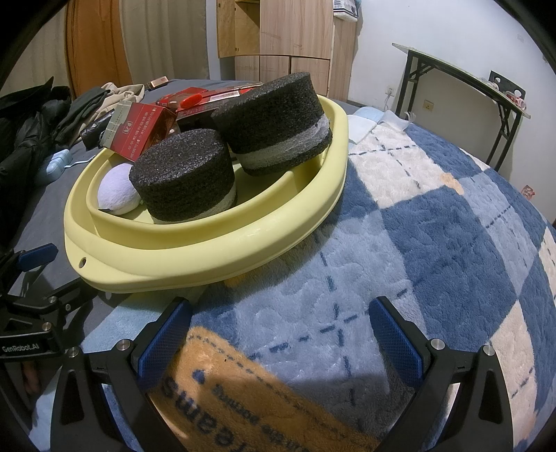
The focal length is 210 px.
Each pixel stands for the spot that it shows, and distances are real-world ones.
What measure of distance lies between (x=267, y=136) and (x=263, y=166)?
1.9cm

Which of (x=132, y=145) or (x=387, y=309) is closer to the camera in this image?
(x=387, y=309)

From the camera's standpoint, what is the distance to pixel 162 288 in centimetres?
9.3

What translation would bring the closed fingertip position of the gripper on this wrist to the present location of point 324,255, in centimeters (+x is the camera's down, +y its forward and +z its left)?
(-2.8, 0.3, -2.7)

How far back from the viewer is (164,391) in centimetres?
8.2

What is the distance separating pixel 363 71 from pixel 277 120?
2.118 metres

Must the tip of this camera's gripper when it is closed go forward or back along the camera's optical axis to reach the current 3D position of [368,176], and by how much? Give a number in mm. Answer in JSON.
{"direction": "forward", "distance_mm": 42}

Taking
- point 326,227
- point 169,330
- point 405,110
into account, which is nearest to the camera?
point 169,330

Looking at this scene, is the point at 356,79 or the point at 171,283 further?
the point at 356,79

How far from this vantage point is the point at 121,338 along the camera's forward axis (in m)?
0.090

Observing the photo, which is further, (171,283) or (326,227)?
(326,227)

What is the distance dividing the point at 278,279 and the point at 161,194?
0.271 ft

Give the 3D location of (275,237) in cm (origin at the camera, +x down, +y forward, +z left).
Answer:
(-0.2, 9.3, 0.2)

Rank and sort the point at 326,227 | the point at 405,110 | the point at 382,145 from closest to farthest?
the point at 326,227 → the point at 382,145 → the point at 405,110

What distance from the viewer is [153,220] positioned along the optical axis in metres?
0.129

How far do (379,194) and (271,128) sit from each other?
10.3 centimetres

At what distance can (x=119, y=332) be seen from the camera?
0.300 feet

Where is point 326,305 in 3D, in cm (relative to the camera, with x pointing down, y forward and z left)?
(3.5, 11.5, -2.6)

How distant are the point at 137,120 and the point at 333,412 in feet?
0.862

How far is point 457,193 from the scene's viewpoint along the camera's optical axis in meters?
0.157

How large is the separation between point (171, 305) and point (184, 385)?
4.4cm

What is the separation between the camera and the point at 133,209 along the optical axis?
0.149 m

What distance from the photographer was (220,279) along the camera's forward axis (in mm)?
97

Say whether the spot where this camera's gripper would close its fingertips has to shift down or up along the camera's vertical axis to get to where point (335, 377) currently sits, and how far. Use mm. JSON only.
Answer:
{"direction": "down", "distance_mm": 34}

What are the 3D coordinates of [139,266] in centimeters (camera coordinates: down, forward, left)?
(1.2, 8.6, 6.6)

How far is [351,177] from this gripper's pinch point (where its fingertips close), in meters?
0.117

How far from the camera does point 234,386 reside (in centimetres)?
9.0
